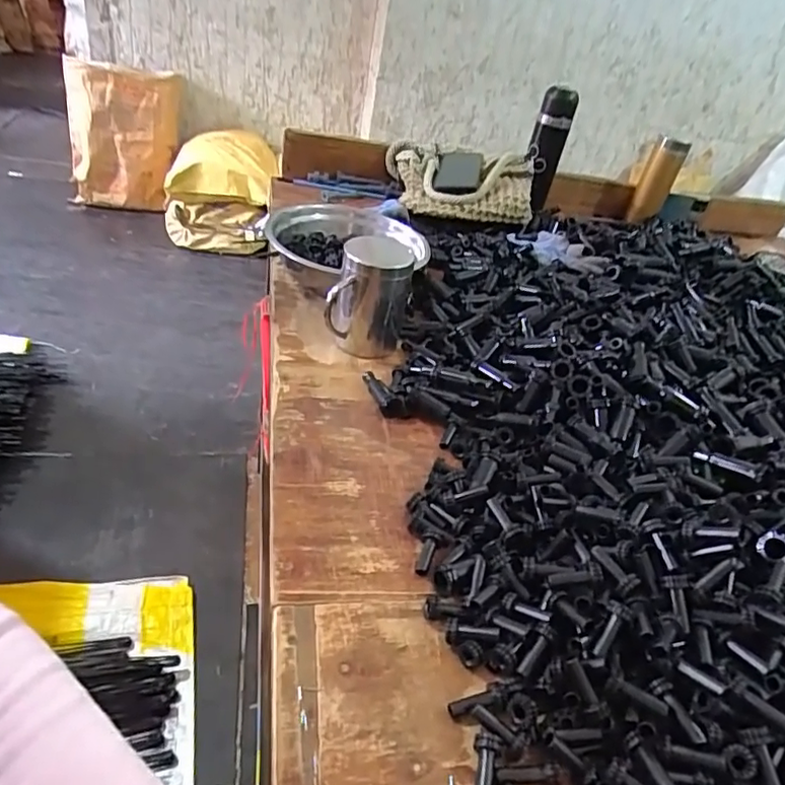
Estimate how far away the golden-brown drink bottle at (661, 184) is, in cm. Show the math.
Opposite edges: (676, 139), (635, 223)
True span ≈ 19.4 cm
Apparent span = √((676 - 635)² + (223 - 139)²) = 93 px
Focal length ≈ 590 px
Depth = focal length · true span / apparent span = 590 · 19.4 / 93 = 123.1 cm
